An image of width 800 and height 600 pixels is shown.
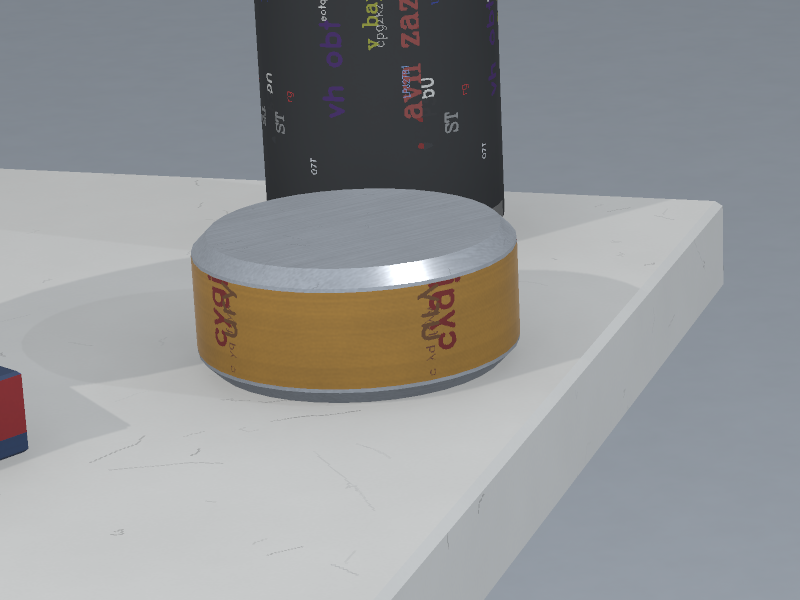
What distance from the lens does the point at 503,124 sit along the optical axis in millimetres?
3986

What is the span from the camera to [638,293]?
70.7cm

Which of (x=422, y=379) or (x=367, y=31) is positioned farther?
(x=367, y=31)

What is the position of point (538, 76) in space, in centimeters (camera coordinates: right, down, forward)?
(23.7, -38.3, 431.4)

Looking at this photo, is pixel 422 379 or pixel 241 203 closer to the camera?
pixel 422 379

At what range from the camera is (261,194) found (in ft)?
2.721

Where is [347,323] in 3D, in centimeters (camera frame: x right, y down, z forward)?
(-1.3, 0.6, 61.8)

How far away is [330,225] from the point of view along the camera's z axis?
2.155ft

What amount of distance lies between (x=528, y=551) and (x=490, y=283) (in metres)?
1.725

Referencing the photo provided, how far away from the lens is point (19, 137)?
405.3 cm

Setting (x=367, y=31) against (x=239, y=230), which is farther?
(x=367, y=31)

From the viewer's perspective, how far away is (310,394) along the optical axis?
626 millimetres

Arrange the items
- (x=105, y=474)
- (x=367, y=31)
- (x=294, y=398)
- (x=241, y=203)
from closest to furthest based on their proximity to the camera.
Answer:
1. (x=105, y=474)
2. (x=294, y=398)
3. (x=367, y=31)
4. (x=241, y=203)

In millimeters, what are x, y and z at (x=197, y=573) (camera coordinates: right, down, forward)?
(-43, 58, 530)

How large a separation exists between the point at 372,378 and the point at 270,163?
150 millimetres

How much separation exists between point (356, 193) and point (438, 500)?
145 mm

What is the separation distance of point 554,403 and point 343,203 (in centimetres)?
9.0

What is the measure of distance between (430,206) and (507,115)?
133.41 inches

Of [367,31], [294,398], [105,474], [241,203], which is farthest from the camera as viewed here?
[241,203]

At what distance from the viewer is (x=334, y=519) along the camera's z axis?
556 mm

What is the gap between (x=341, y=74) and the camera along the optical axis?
0.726 metres

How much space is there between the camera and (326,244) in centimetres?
64.0

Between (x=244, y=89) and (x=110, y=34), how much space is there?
2.048 feet
